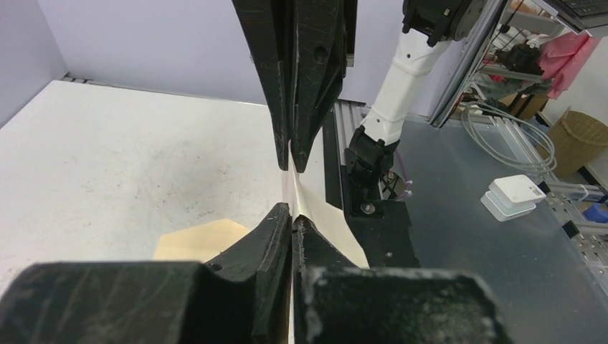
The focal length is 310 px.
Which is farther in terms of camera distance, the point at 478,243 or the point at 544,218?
the point at 544,218

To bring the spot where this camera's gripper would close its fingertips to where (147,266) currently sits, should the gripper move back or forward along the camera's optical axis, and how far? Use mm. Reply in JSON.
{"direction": "back", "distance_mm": 115}

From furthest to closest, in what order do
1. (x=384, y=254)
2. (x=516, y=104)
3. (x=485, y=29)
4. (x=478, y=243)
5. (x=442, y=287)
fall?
1. (x=516, y=104)
2. (x=485, y=29)
3. (x=478, y=243)
4. (x=384, y=254)
5. (x=442, y=287)

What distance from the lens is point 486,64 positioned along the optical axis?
1311mm

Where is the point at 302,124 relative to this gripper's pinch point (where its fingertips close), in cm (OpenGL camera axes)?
(0.6, 5.0, -5.3)

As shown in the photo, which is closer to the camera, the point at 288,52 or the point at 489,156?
the point at 288,52

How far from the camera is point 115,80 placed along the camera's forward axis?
0.86 meters

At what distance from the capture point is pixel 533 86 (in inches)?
53.04

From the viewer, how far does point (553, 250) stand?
2.131 ft

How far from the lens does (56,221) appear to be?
0.53 m

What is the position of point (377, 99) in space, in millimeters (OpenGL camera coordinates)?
(131, 133, -539)

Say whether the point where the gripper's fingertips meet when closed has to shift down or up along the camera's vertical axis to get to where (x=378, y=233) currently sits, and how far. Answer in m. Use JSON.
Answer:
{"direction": "down", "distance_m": 0.098}

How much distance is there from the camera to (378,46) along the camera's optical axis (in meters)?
0.79

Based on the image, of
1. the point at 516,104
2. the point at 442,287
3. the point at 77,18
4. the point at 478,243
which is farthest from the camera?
the point at 516,104

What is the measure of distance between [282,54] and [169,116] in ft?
2.17

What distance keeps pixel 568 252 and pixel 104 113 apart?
1.09 meters

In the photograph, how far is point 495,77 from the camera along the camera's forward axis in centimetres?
133.0

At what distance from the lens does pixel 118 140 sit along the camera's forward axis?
0.68 meters

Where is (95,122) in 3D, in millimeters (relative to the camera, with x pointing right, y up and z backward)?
(-478, 122, -708)

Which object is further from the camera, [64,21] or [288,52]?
[64,21]

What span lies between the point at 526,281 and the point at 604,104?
2140 mm

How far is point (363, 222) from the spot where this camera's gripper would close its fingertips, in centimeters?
49.7

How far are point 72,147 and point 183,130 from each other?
0.23 m

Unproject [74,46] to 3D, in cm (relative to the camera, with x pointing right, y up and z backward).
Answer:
(-59.0, 33.4, -79.3)

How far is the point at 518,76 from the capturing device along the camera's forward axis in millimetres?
1304

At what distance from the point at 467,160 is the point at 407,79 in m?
0.43

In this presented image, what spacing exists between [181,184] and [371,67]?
565 millimetres
